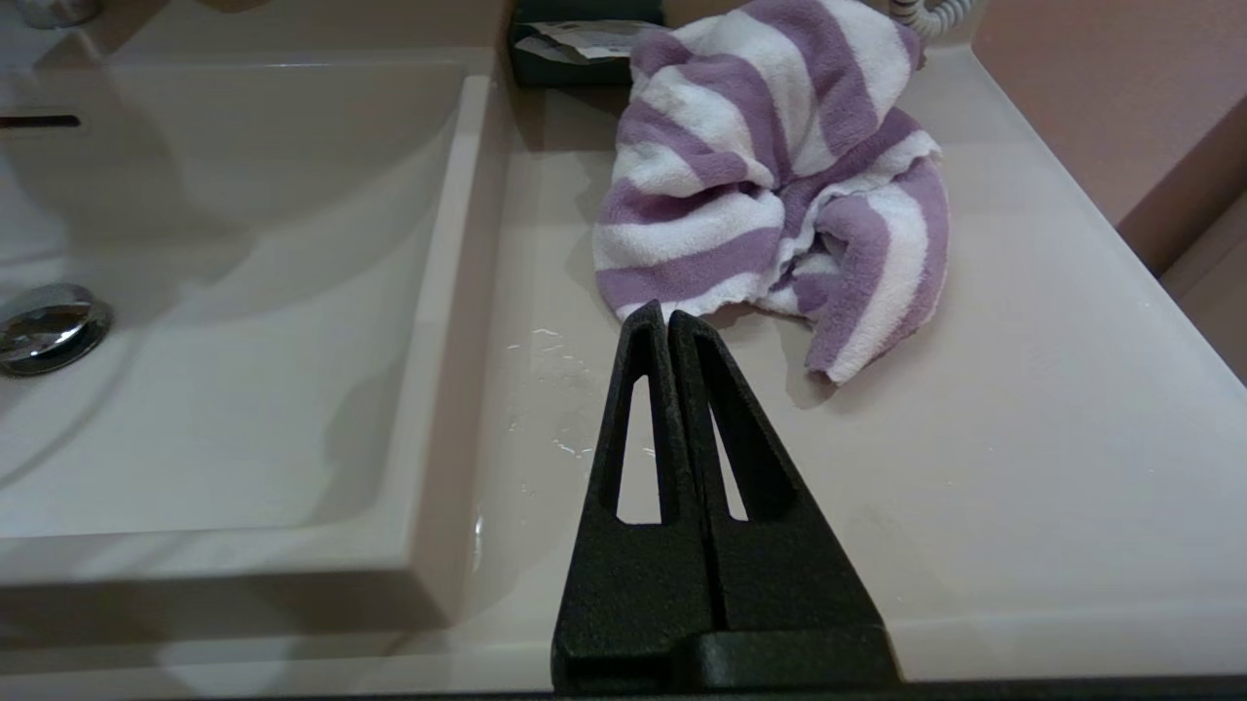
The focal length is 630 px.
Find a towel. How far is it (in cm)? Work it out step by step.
Location: (769, 196)
Edges: (616, 143), (947, 213)
Size in the image = √((947 − 616)² + (213 − 143)²) = 338 px
Real size ≈ 16.6 cm
Depth = focal length × real size / size in the image = 630 × 16.6 / 338 = 30.9 cm
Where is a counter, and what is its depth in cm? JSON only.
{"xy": [975, 468], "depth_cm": 26.4}
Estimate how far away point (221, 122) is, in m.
0.393
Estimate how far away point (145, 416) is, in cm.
34.7
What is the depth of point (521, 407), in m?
0.289
